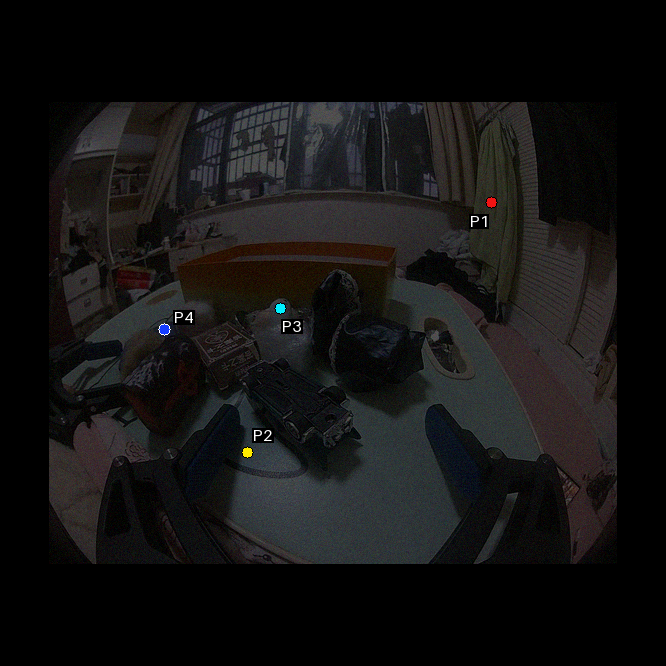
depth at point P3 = 6.2 inches
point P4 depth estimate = 6.7 inches
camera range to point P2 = 3.9 inches
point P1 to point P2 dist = 51.7 inches
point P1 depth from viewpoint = 28.3 inches
